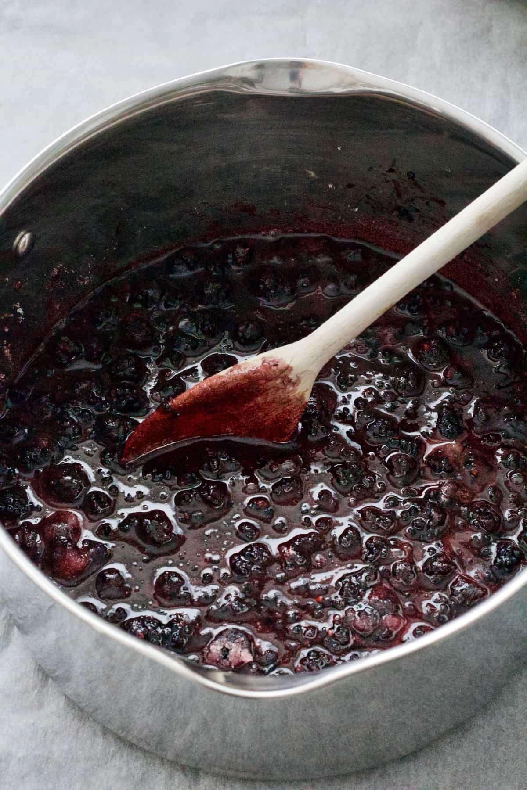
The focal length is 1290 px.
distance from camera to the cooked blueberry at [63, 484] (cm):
47.0
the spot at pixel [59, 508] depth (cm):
46.6
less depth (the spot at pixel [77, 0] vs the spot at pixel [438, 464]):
spot at pixel [438, 464]
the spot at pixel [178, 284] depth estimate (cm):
52.5
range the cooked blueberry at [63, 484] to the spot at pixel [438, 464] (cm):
13.7
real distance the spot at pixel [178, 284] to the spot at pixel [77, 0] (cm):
17.5
